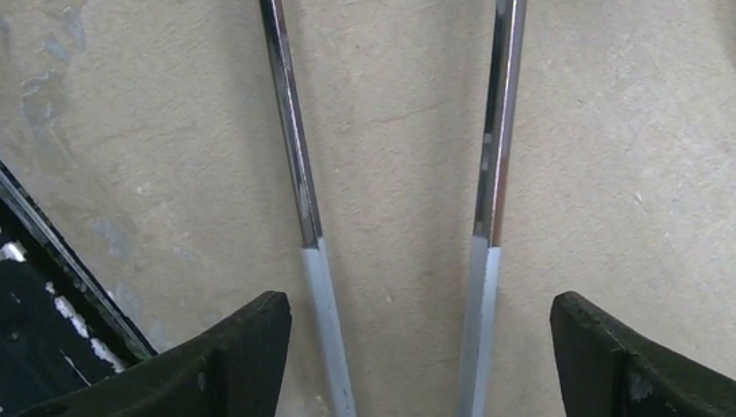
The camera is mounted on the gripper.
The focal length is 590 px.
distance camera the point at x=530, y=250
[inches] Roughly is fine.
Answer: 7 inches
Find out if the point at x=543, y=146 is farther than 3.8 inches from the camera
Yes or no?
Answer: yes
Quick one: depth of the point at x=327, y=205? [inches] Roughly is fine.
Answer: 7 inches
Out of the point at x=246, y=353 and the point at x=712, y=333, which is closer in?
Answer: the point at x=246, y=353
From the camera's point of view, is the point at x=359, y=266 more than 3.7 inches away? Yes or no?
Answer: yes
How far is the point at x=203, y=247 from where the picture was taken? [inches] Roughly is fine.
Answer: 7 inches
